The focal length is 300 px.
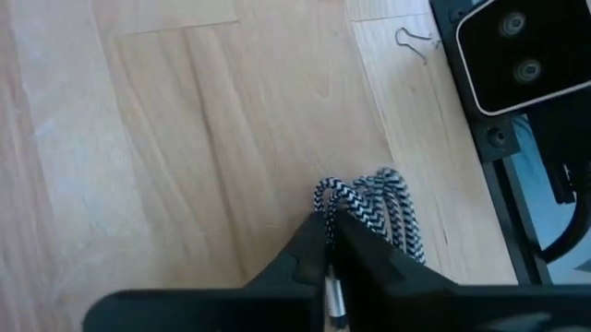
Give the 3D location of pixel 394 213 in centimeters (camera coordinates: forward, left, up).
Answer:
(10.8, -3.5, -1.6)

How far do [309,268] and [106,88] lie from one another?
79 mm

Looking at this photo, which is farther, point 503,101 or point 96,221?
point 503,101

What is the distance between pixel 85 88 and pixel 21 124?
1.9 cm

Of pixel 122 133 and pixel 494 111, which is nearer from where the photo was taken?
pixel 122 133

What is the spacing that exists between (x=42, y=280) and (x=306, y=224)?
0.07 meters

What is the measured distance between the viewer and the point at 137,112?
0.298 ft

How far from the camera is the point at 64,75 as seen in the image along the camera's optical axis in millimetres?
85

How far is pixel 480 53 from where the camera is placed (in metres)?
0.13

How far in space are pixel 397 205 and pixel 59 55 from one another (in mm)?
116

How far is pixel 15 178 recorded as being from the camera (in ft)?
0.26

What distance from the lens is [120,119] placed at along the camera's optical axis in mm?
89

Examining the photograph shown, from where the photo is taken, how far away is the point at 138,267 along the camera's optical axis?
87 millimetres

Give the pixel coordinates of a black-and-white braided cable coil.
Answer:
[380, 205]

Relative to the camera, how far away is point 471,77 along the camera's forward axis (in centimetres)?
13.0

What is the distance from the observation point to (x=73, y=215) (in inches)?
3.29

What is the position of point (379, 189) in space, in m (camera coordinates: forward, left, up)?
(0.110, -0.030, -0.008)

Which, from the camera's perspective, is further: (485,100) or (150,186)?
(485,100)
